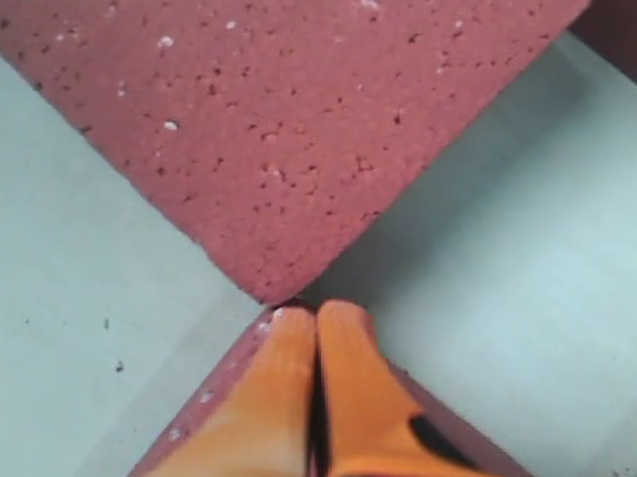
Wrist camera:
Can you tell if the spot at pixel column 414, row 118 is closer to the camera than the spot at pixel column 374, row 300? Answer yes or no. Answer: Yes
Give me the range from the camera to the spot at pixel column 578, row 459. Answer in millimetres. Leave out the unit. Answer: 218
Who's closer to the camera, the spot at pixel column 65, row 361 or the spot at pixel column 332, row 41? Answer: spot at pixel column 332, row 41
How far are the spot at pixel column 414, row 118 and the spot at pixel column 65, row 361 from each other? Answer in millimetres. Leave out the unit. Answer: 138
I'd like the distance from the camera to the spot at pixel column 305, row 367. Answer in millimetres. Leave out the unit. Answer: 95
How far does the camera sit from the spot at pixel column 430, row 57? Answer in millimetres. Leave out the unit. Answer: 160
